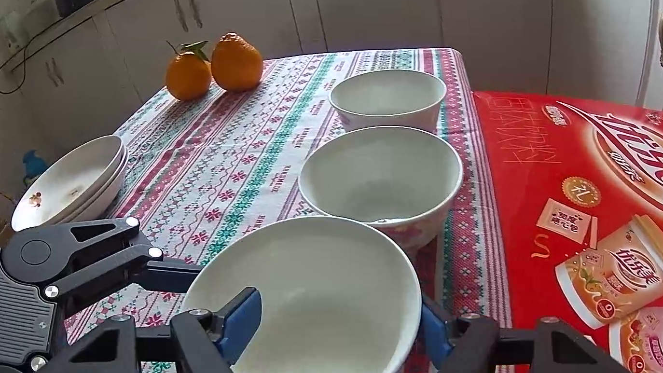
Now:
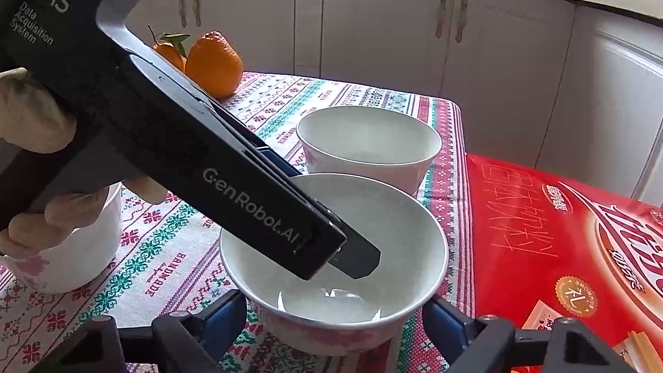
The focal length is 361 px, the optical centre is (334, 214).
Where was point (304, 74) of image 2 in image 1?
[314, 50]
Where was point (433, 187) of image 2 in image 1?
[447, 125]
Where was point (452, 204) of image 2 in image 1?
[466, 135]
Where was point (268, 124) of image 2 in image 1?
[299, 102]
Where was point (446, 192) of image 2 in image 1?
[459, 127]
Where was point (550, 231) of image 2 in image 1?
[552, 143]
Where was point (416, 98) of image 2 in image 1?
[420, 52]
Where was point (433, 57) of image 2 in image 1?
[428, 8]
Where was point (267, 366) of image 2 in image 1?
hidden
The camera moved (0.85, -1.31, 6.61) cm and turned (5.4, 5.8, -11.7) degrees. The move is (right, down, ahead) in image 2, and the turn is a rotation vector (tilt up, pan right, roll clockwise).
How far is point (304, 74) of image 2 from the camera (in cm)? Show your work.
In image 1: (314, 50)
Lens distortion: too large to triangulate
Depth ≈ 108.0 cm
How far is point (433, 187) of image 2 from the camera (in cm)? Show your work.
In image 1: (447, 125)
Lens distortion: too large to triangulate
Depth ≈ 30.4 cm
